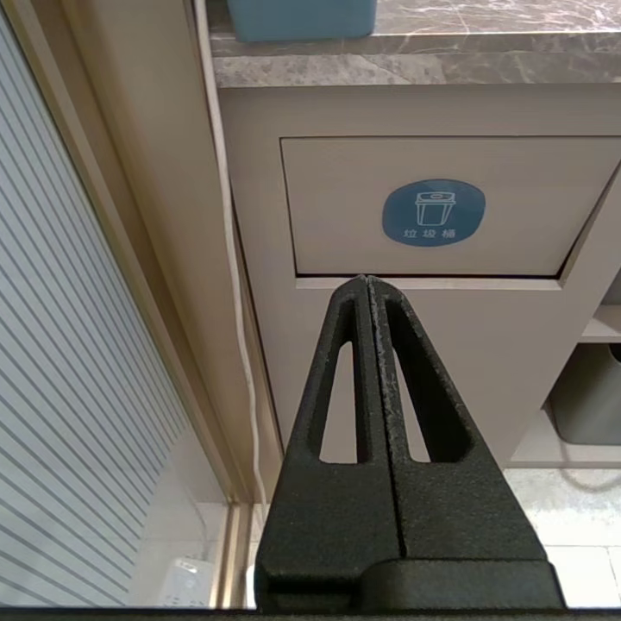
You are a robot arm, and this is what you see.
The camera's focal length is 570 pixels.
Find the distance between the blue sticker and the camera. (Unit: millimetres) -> 559 mm
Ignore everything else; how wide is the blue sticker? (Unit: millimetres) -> 100 mm
